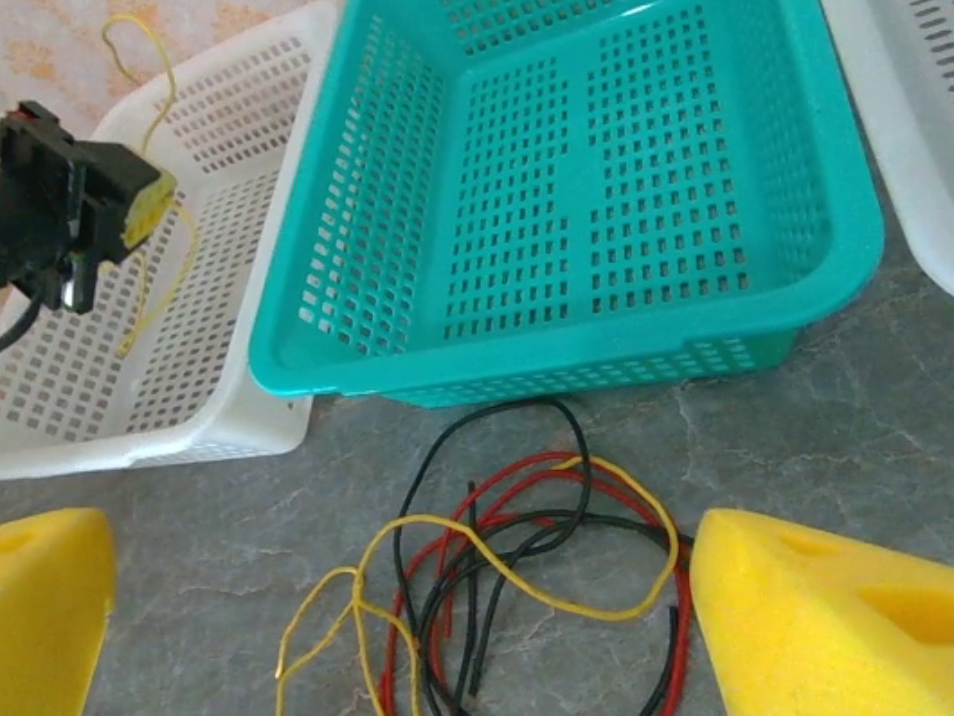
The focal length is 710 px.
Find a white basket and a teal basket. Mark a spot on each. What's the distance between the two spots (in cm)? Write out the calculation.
White basket: at (60, 405), depth ≈ 51.1 cm
Teal basket: at (584, 175), depth ≈ 42.8 cm
Gap across the image ≈ 39.2 cm
Depth gap = 51.1 − 42.8 = 8.3 cm
Distance = √(gap across the image² + depth gap²) = √(39.2² + 8.3²) = 40.1 cm
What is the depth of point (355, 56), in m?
0.462
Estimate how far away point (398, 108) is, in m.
0.479
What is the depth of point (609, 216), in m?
0.405
